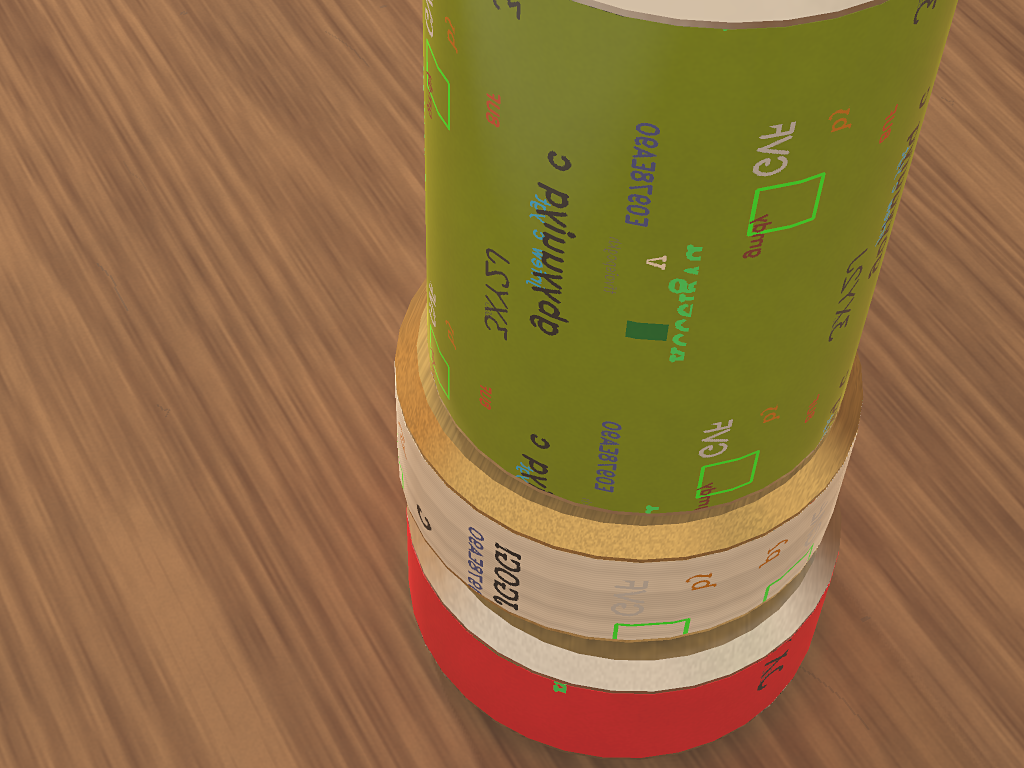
How far is point (500, 23) from where the picture was taken?

214mm

Which is more close to camera, point (756, 491) or point (349, 505)?

Point (756, 491)

How far away from the viewer does point (680, 574) sit?

288mm

If I'm looking through this camera, how far away is point (38, 669)?

342mm

How far into the scene is point (429, 114), counting from the camera?

249mm

Camera distance of point (1010, 317)?

409mm

